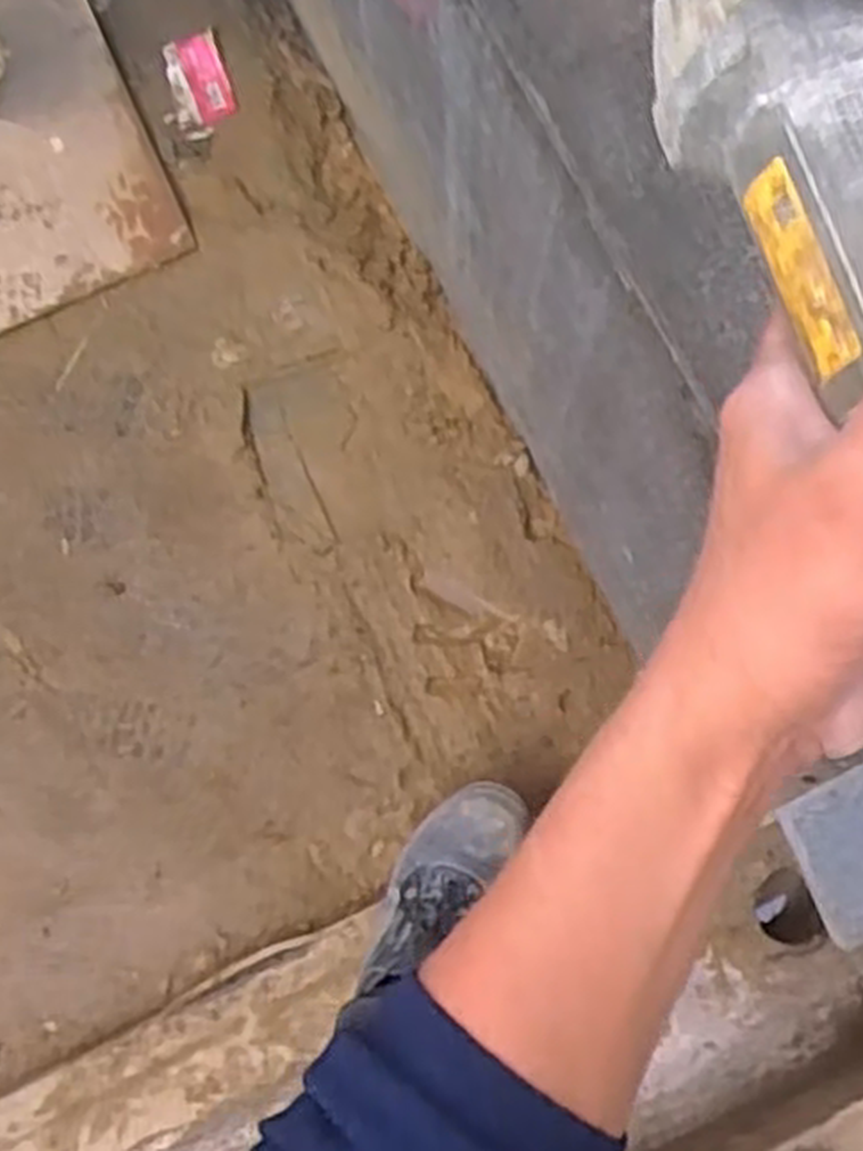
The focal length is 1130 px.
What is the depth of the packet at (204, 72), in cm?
141.1
